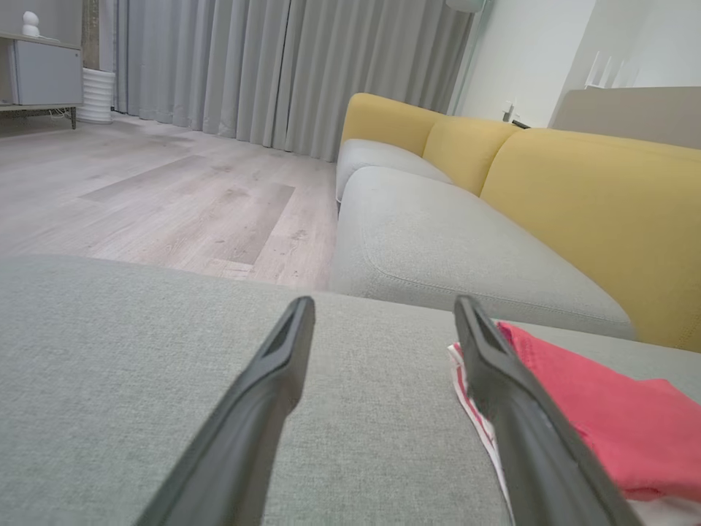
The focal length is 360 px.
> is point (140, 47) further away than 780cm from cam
Nope.
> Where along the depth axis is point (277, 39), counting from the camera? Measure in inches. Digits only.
124.6
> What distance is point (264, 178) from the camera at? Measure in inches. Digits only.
91.4
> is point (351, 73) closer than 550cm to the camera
Yep.
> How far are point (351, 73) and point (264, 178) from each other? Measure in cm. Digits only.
162.4
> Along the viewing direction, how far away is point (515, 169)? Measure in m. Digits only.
1.338
